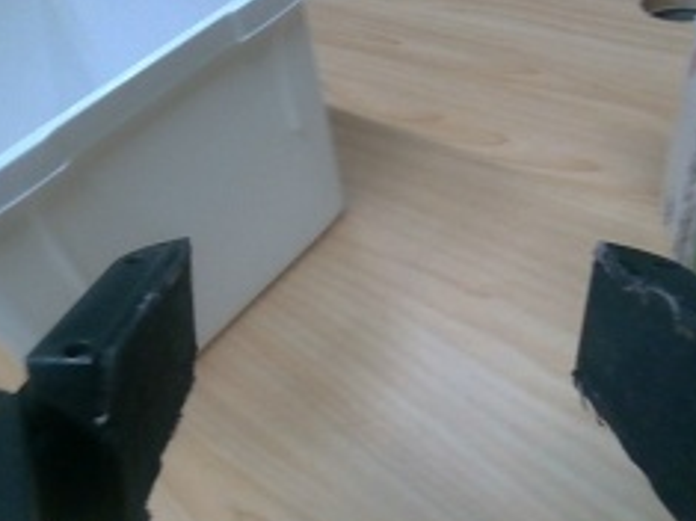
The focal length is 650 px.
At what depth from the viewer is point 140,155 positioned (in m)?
0.207

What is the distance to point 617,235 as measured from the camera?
0.280 meters

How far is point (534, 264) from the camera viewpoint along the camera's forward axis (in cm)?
27.7

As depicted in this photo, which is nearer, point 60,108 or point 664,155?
point 664,155

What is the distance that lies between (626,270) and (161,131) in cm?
16.2

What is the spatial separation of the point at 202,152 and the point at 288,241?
7.2cm

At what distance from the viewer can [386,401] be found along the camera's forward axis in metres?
0.244

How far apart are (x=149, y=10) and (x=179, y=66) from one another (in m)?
0.134

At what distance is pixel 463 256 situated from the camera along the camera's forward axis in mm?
288

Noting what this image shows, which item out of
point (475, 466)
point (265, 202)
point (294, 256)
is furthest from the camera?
point (294, 256)

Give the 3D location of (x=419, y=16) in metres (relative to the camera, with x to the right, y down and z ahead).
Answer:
(0.049, -0.169, 0.445)

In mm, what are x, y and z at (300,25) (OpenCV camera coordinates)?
(-18, -87, 237)

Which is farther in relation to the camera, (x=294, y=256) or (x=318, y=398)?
(x=294, y=256)

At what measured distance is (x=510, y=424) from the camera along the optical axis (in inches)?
9.05

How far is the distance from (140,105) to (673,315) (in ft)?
0.539

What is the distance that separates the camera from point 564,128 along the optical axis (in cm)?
33.4

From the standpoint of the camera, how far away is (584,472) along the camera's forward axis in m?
0.214

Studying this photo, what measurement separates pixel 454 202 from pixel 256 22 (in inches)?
5.35

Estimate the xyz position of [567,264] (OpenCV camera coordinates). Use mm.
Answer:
(92, 2, 274)

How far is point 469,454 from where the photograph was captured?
0.225 meters

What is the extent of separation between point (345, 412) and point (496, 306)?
0.076 metres

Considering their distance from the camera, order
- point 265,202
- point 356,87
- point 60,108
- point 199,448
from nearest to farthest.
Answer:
point 199,448 → point 265,202 → point 60,108 → point 356,87

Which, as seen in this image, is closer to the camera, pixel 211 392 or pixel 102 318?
pixel 102 318
